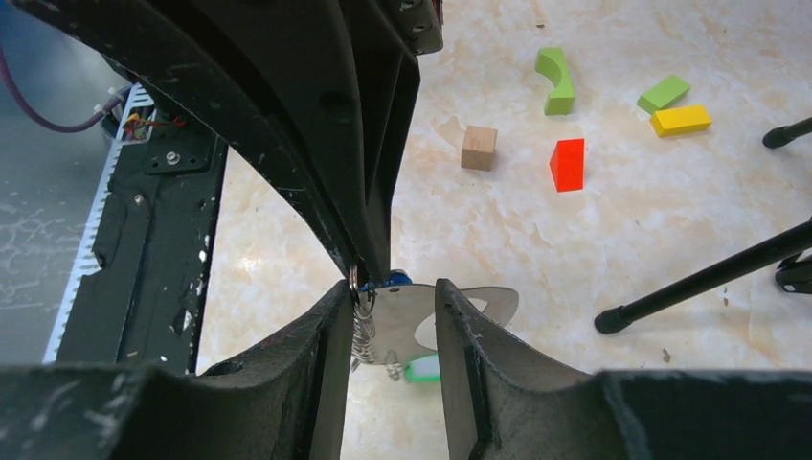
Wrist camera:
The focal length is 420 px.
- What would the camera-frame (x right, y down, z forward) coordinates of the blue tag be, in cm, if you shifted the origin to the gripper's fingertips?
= (-0.2, -0.2, 0.8)
